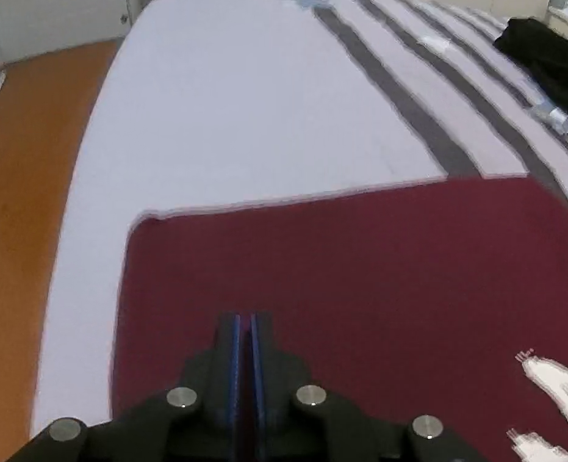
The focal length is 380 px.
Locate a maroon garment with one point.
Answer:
(375, 263)

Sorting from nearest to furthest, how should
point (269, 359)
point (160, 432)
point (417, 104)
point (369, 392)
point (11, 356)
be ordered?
1. point (160, 432)
2. point (269, 359)
3. point (369, 392)
4. point (417, 104)
5. point (11, 356)

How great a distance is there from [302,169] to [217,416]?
0.807 ft

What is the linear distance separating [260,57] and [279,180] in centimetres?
22.2

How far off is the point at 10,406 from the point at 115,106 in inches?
25.84

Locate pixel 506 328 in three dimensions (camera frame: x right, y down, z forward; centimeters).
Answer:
(11.1, 4.8, 15.9)

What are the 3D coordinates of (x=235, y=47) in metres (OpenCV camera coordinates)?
(-0.057, -0.236, 0.443)

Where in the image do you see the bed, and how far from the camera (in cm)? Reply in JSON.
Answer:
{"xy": [253, 85], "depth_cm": 37.8}

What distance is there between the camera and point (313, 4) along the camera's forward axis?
0.576m

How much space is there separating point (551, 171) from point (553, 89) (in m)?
0.240

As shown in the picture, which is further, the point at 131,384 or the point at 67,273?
the point at 67,273

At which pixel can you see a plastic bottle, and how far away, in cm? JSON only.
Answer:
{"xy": [555, 116], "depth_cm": 40.4}

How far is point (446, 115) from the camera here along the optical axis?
367mm

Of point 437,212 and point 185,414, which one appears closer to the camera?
point 185,414

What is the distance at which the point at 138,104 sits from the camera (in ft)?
1.157

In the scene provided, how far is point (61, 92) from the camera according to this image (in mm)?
1274

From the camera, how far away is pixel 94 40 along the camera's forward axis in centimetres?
144.8

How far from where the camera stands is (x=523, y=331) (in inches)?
6.24

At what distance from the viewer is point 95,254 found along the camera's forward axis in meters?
0.232

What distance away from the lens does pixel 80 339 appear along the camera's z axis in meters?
0.191
